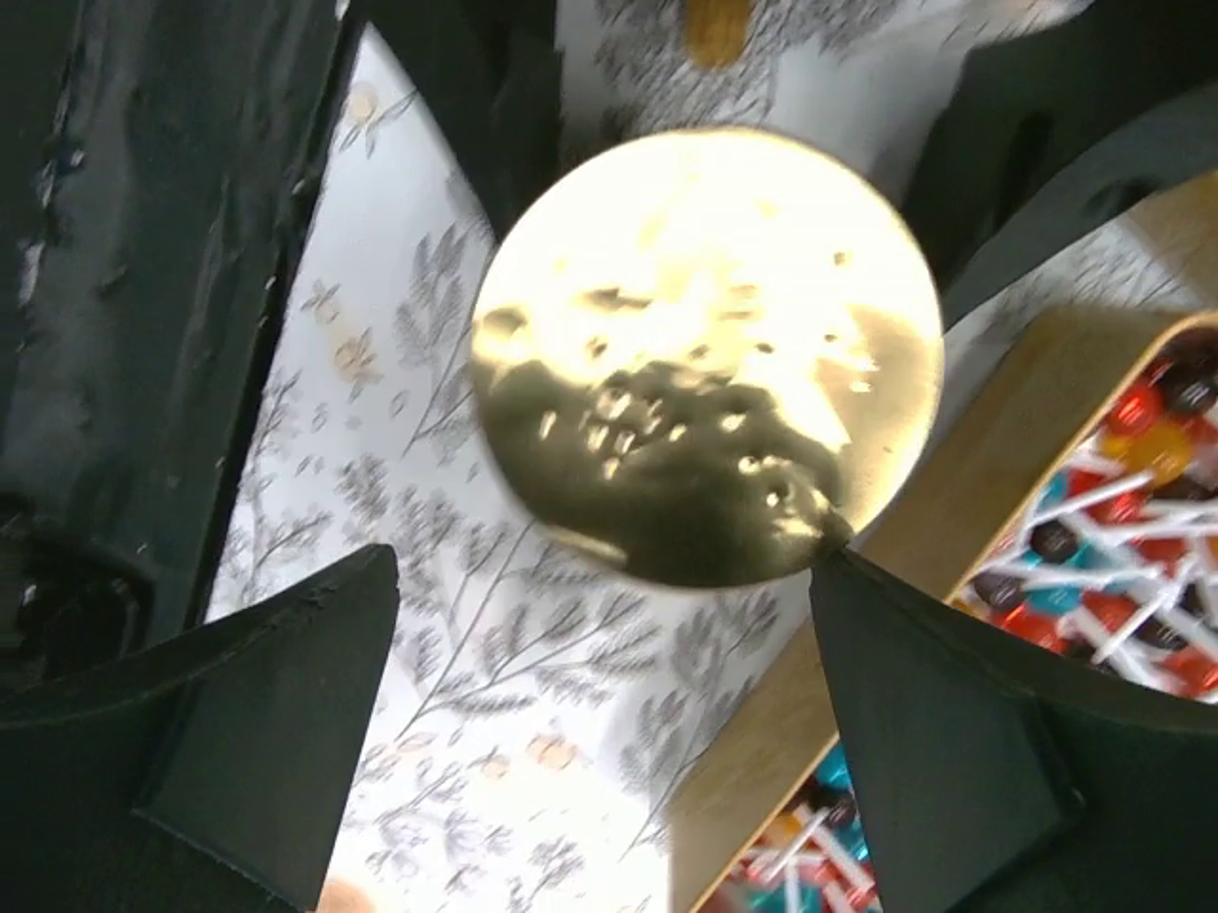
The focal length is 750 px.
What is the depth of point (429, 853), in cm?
24.3
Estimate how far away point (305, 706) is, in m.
0.105
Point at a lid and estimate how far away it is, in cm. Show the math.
Pixel: (705, 352)
Opposite edges: (468, 370), (942, 346)
Apparent span = √((942 − 468)² + (370 − 346)²) = 475 px
True span ≈ 8.0 cm
Depth = focal length × true span ÷ apparent span = 750 × 8.0 ÷ 475 = 12.6 cm
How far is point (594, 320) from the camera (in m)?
0.127
